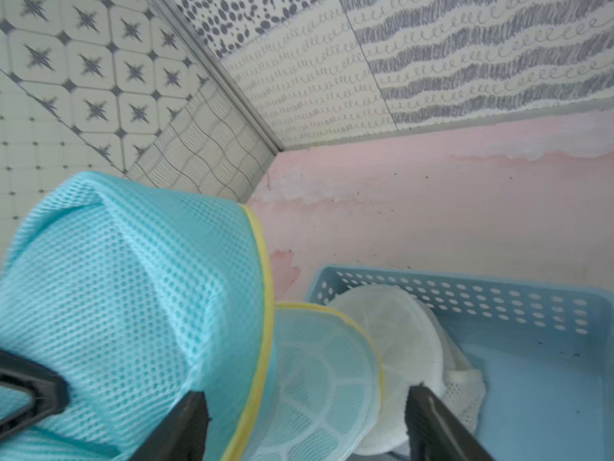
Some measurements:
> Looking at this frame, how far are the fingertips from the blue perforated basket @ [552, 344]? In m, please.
~0.322 m
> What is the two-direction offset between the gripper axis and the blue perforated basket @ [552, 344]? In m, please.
0.240 m right, 0.141 m down
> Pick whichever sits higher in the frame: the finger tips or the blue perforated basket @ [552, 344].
the blue perforated basket @ [552, 344]
